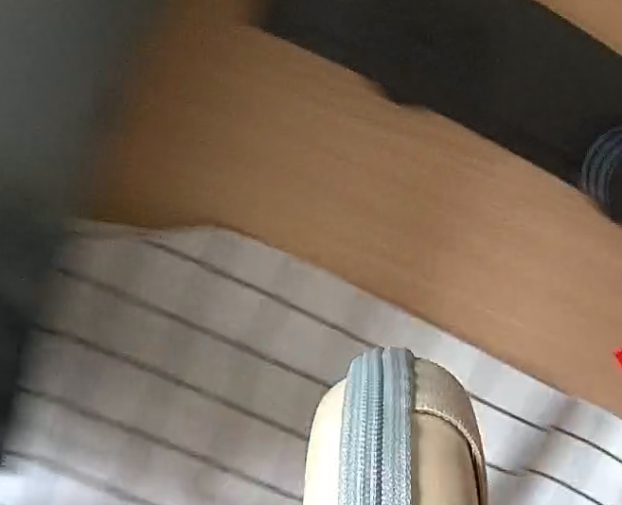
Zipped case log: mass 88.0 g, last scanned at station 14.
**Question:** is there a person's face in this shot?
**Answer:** No, no face visible.

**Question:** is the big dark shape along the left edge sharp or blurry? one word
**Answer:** Blurry

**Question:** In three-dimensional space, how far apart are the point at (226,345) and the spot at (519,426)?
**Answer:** around 19.5 centimetres

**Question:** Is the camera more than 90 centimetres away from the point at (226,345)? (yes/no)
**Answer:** no

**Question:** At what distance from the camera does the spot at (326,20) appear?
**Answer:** around 35.7 centimetres

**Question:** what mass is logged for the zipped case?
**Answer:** The zipped case is logged at 88.0 g.

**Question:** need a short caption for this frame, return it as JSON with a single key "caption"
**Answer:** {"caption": "Beige case with a pale blue zip on a striped cloth over a wooden surface"}

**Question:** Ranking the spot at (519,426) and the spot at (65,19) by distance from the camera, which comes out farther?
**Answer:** the spot at (519,426)

